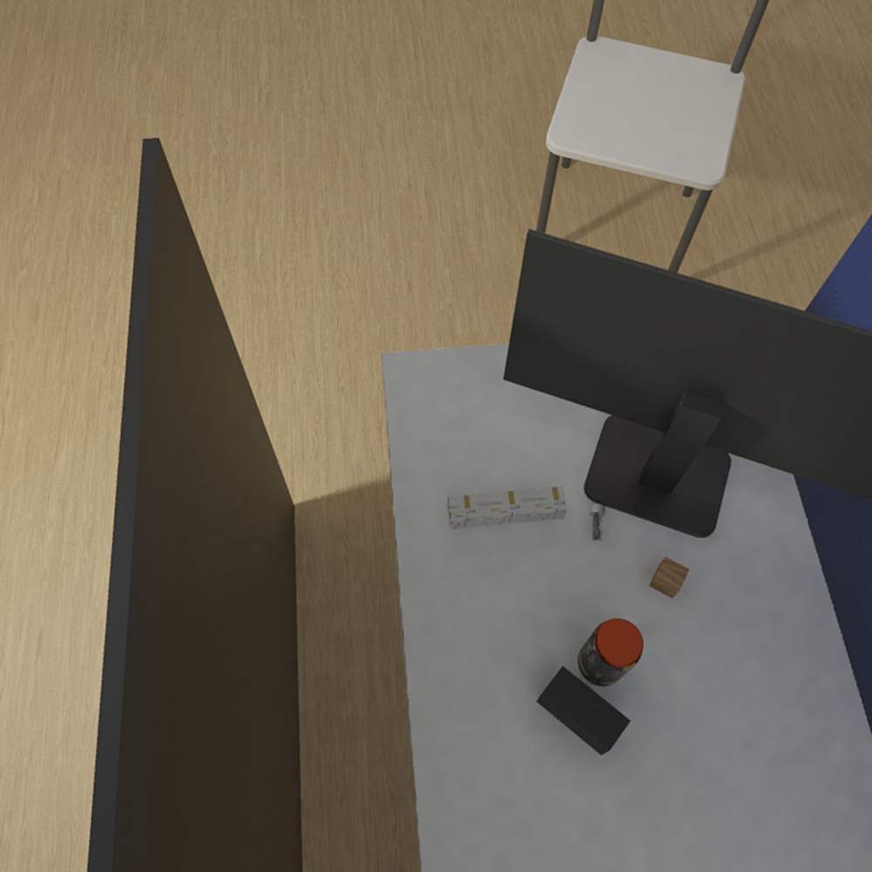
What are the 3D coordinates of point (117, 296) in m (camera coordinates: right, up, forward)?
(-0.903, 0.396, 2.439)

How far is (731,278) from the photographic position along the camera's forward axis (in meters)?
2.491

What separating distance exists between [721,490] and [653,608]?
9.23 inches

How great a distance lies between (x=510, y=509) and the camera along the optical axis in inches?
53.86

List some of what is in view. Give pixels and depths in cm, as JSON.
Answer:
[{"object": "box", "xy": [583, 711], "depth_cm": 120.1}, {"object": "monitor", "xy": [689, 380], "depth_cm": 116.5}]

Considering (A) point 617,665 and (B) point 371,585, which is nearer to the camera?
(A) point 617,665

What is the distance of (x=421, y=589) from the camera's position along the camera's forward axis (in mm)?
1345

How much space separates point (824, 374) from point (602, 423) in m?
0.467

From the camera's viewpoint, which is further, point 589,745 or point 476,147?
point 476,147

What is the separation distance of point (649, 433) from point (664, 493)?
109 millimetres

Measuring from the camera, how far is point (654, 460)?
4.376ft

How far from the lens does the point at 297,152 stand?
2.686 meters

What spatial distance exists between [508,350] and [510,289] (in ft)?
4.070

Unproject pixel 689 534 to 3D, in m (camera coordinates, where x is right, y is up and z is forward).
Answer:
(0.407, -0.158, 1.385)

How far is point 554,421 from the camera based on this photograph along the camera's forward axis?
4.850ft

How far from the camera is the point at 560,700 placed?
3.960 feet

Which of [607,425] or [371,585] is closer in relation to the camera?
[607,425]

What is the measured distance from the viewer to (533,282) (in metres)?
1.104
